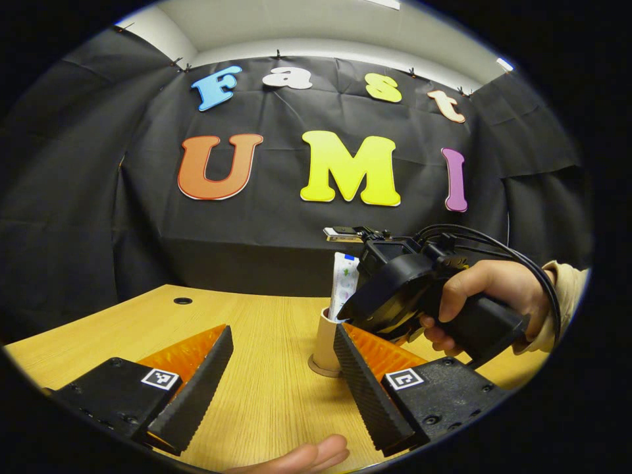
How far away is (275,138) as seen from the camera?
24.94 inches

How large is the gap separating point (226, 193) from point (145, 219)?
0.946 ft

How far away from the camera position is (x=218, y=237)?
0.570 meters

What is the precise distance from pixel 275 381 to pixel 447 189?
85.6 cm

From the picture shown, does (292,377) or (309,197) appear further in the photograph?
(309,197)

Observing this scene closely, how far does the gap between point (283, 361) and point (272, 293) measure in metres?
0.362

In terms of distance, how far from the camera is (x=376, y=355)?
0.101 m

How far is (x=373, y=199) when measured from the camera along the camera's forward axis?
67.3 centimetres

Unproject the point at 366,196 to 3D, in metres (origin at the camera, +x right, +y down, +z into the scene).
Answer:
(0.169, -0.150, 0.671)

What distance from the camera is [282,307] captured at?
20.29 inches

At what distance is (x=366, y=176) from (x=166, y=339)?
0.737 m

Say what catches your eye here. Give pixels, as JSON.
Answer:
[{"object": "pale ceiling", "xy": [329, 26]}]

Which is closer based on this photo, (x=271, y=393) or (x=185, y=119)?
(x=271, y=393)

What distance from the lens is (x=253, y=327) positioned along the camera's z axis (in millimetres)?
373

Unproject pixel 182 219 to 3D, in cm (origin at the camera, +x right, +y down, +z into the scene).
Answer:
(-40.4, -6.3, 54.4)

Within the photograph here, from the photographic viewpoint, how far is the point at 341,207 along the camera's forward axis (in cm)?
65.8

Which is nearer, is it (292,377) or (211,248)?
(292,377)

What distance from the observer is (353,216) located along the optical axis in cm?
66.1
